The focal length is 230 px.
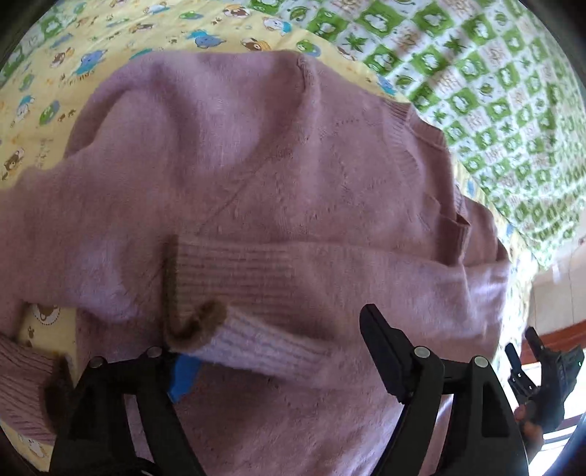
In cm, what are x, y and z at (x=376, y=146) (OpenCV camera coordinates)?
(7.5, -8.6, 17.2)

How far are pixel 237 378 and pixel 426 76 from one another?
0.378 m

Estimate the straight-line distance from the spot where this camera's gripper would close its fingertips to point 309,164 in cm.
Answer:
8.8

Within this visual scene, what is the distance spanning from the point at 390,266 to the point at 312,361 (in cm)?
9.4

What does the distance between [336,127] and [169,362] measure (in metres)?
0.175

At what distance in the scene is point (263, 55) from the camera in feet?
0.396

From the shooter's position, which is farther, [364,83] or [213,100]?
[364,83]

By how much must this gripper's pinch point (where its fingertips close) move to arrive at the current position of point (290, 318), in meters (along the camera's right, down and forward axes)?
(0.001, 0.004, -0.016)

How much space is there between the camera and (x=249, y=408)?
0.329 ft

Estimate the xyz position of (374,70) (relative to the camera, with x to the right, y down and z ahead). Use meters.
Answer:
(0.113, -0.230, 0.215)

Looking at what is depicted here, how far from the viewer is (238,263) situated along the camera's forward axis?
0.107 metres

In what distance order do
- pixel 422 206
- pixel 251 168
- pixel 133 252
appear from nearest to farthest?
pixel 133 252
pixel 251 168
pixel 422 206

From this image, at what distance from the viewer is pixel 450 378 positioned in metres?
0.054

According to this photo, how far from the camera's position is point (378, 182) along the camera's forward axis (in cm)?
16.9

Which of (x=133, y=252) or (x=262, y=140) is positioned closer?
(x=133, y=252)

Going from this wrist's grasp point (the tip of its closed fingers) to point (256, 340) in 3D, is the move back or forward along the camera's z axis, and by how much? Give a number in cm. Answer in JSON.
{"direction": "back", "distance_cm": 4.2}

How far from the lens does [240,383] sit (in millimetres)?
102

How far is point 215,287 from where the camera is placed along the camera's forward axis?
98 millimetres

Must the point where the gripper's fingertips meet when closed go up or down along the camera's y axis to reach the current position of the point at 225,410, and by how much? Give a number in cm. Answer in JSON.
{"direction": "down", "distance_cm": 5.4}

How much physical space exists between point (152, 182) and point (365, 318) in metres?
0.122

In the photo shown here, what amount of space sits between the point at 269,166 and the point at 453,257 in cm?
21.4

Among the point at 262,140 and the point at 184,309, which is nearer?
the point at 184,309

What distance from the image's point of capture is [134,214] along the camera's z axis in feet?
0.290

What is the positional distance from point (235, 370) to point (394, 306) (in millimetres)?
123

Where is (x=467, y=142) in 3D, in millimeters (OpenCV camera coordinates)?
(301, -173, 261)

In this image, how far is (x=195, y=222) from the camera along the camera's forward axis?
106mm

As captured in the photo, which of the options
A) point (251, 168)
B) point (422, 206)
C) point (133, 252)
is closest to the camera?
point (133, 252)
